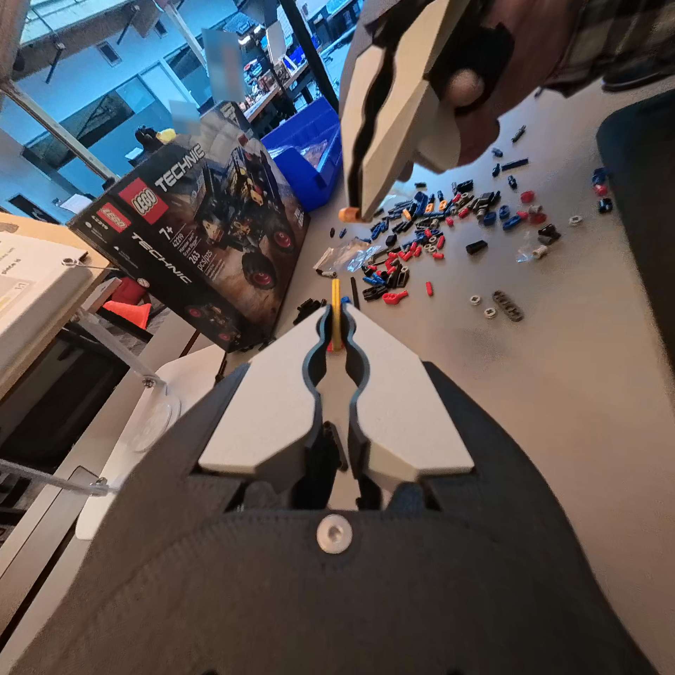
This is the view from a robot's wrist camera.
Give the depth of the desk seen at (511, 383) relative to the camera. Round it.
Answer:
18 cm.
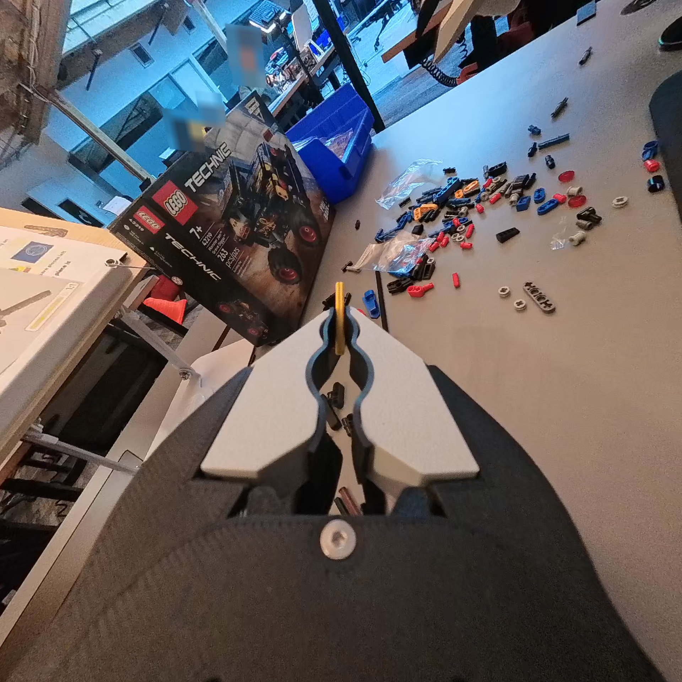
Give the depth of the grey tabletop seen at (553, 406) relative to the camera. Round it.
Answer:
16 cm.
